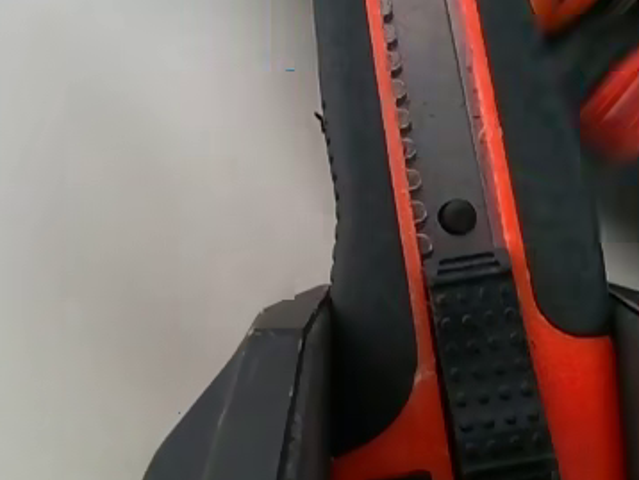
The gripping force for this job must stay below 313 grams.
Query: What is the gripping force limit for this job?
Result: The gripping force must stay below 313 grams.
Query: What's the depth to the surface at 450,382?
Result: 8.2 cm
Query: How far from the camera would you say the orange-black utility knife @ 447,113 is?
Result: 9.5 cm
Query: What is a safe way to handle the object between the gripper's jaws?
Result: Hold it by its handle and keep the blade end away from people.
Query: Could you estimate how far the surface at 204,436 is from the camera?
Result: 6.8 cm
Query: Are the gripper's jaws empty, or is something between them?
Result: Something is between them.
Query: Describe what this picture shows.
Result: A red-orange and black utility knife sits between dark gripper jaws over a pale surface, with a blurry red and black item at the top right.
